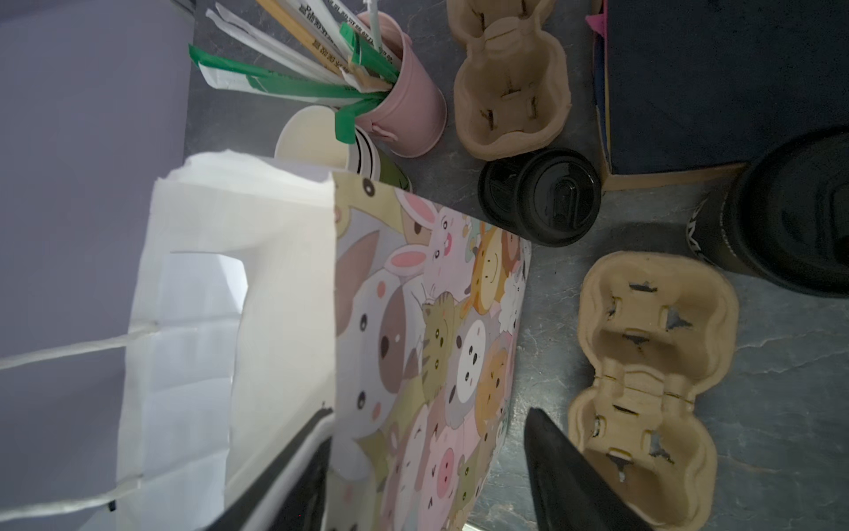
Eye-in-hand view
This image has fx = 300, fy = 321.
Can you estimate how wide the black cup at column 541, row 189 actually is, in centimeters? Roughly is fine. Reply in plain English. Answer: The physical width of the black cup at column 541, row 189 comes out to 11 centimeters.
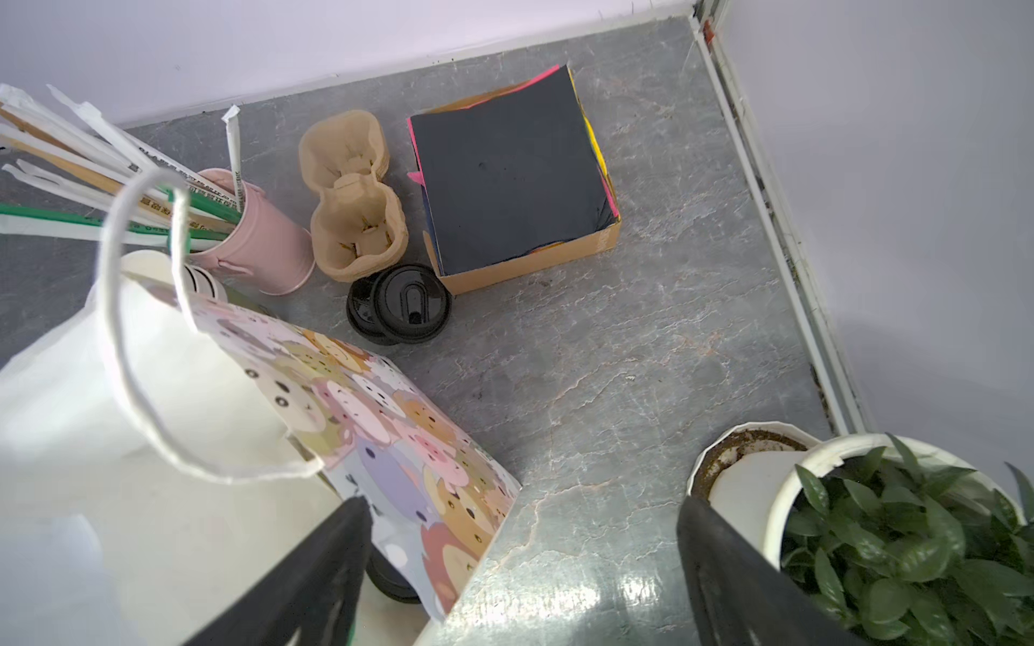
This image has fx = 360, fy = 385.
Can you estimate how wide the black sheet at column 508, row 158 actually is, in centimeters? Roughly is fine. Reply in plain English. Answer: The physical width of the black sheet at column 508, row 158 comes out to 20 centimeters.
